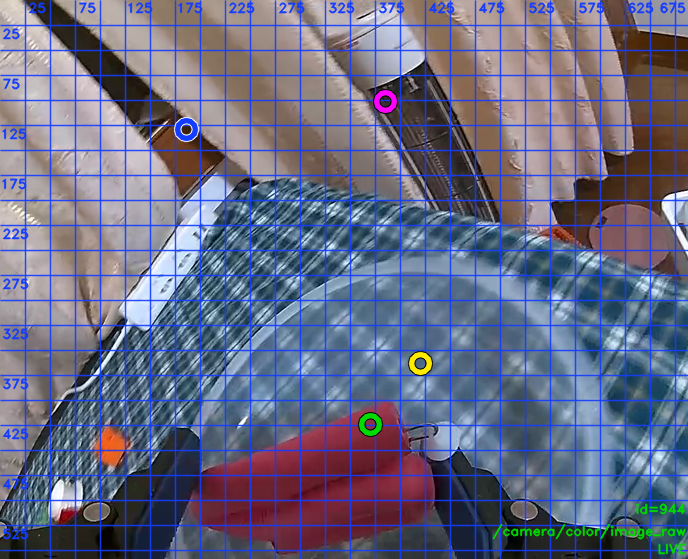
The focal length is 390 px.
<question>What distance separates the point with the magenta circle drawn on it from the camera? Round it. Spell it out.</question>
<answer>fifty-two centimetres</answer>
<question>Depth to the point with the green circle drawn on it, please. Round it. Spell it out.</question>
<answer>nine centimetres</answer>
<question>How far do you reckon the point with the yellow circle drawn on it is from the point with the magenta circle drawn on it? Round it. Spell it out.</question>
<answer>forty-four centimetres</answer>
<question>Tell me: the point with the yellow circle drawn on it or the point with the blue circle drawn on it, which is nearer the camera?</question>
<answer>the point with the yellow circle drawn on it</answer>
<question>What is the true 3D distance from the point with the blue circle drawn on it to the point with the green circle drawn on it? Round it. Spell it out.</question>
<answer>fifty-eight centimetres</answer>
